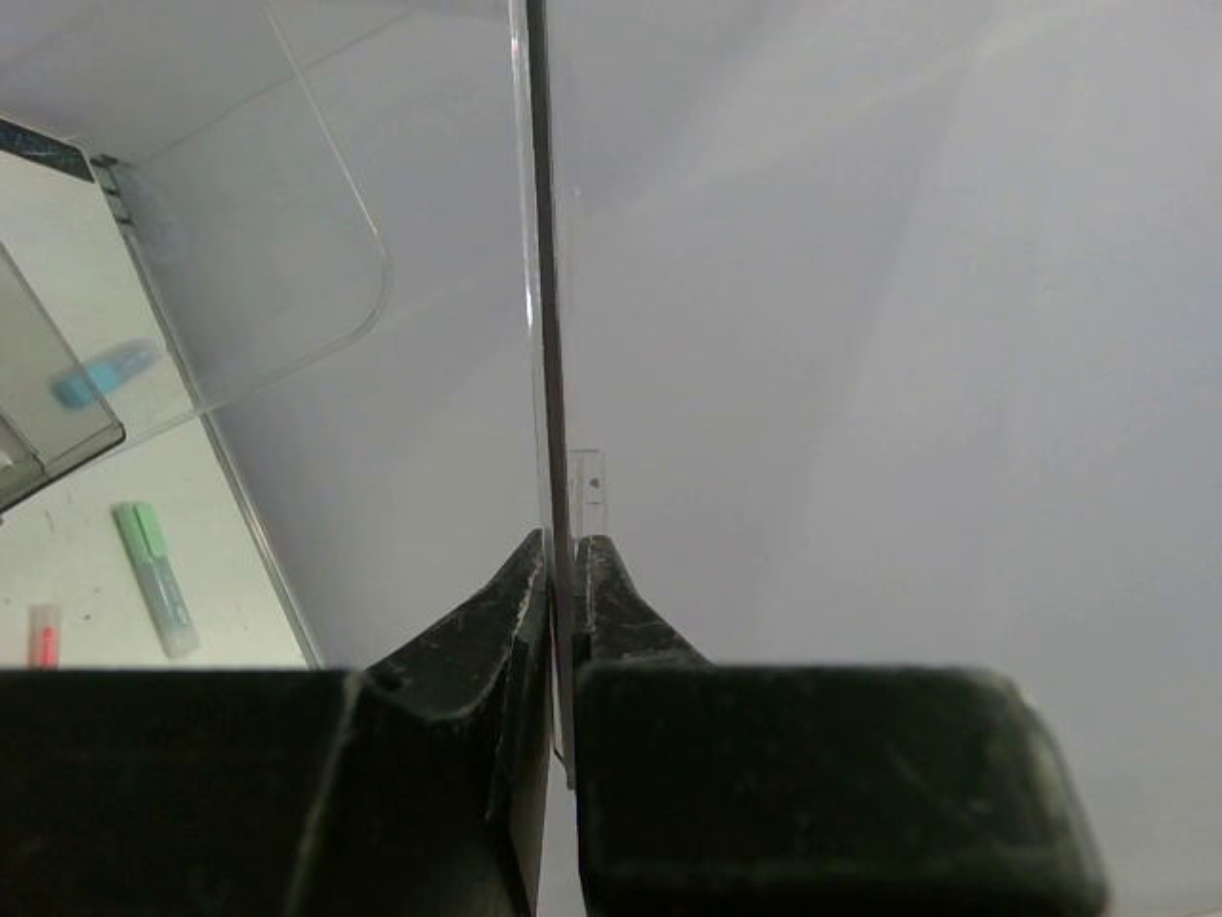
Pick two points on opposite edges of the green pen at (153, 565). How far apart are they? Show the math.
Actual size ~ 11.9 cm
Endpoints: (130, 502), (186, 655)
Size in pixels = sqrt((186 - 130)**2 + (655 - 502)**2) = 163 px
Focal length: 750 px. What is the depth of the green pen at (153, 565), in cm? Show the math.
Depth = focal length * actual size / size in pixels = 750 * 11.9 / 163 = 54.8 cm
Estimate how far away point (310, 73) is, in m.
0.695
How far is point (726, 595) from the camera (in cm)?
69.1
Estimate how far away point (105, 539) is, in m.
0.525
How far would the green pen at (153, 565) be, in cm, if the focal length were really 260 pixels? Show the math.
Depth = focal length * actual size / size in pixels = 260 * 11.9 / 163 = 19.0 cm
